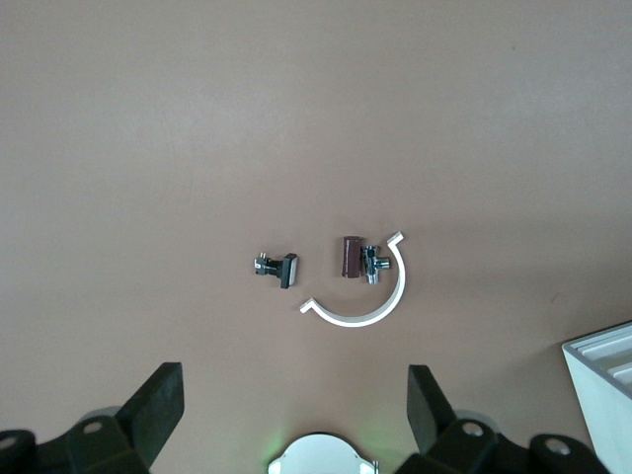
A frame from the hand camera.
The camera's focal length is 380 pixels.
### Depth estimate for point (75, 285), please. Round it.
64 centimetres

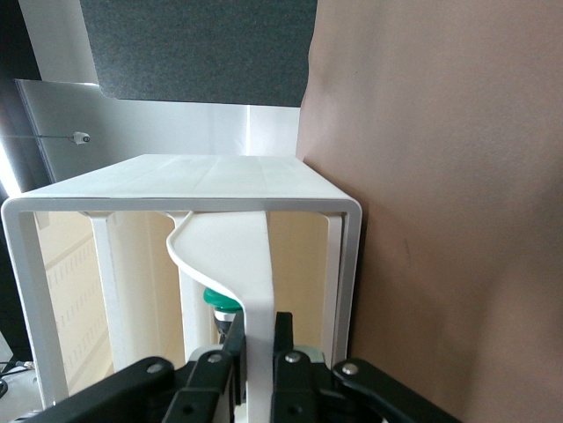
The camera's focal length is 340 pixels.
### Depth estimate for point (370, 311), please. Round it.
29 centimetres

